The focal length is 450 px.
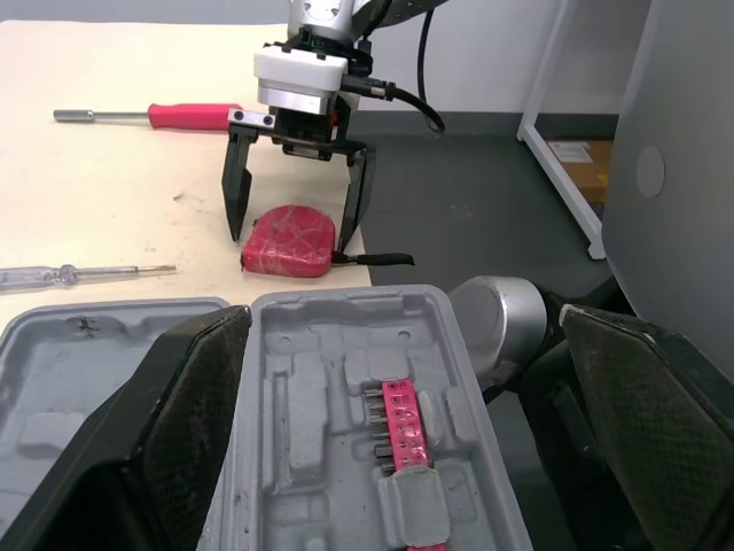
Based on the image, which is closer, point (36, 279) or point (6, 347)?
point (6, 347)

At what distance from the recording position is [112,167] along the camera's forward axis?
0.364 metres

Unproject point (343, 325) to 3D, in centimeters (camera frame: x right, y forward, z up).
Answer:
(-1.5, 26.2, -2.8)

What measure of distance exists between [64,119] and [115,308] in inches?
10.11

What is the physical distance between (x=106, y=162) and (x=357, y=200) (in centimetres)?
22.3

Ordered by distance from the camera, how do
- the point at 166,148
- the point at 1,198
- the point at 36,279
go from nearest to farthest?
the point at 36,279 → the point at 1,198 → the point at 166,148

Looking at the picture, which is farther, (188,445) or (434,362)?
(434,362)

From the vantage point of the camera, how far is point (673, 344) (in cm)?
7.2

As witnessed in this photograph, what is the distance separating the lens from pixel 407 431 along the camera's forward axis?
213 millimetres

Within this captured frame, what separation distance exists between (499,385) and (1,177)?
427 millimetres

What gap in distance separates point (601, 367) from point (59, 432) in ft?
0.756

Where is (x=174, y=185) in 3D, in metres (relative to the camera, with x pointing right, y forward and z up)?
(-0.154, 0.354, 0.072)

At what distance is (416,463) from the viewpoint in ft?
0.666

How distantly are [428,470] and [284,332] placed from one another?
0.107m

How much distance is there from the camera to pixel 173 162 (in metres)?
0.374

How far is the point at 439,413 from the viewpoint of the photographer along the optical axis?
0.226 metres

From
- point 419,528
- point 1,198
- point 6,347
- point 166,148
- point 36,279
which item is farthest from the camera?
point 166,148

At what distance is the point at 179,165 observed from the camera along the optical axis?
372 millimetres

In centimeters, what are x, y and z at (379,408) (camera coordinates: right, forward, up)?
(0.5, 22.4, -6.5)

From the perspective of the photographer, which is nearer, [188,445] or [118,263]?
[188,445]

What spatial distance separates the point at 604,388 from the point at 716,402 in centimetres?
2.4

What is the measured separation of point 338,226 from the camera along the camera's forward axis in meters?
0.335

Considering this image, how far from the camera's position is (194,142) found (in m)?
0.394
